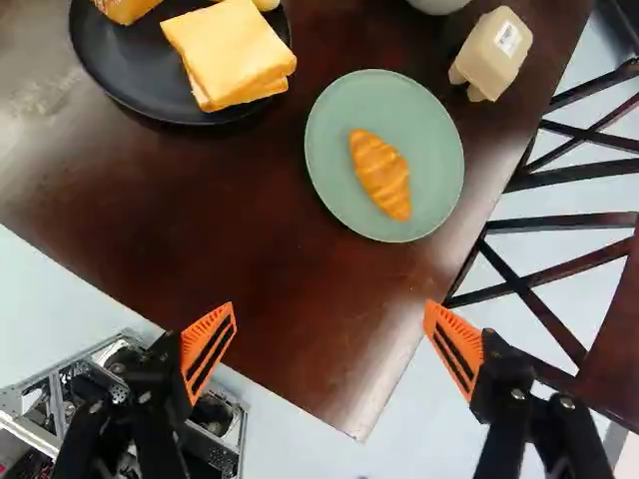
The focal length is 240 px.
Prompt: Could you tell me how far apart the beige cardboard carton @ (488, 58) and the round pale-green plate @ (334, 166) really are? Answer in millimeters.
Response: 284 millimeters.

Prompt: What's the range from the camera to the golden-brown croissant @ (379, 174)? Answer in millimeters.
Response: 315 millimeters.

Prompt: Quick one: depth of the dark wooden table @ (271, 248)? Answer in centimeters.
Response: 31 centimeters.

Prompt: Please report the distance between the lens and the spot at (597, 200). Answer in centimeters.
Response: 160 centimeters.

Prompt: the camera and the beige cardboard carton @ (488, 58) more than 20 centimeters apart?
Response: Yes.

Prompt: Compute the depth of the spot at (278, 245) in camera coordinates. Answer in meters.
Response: 0.31 meters.

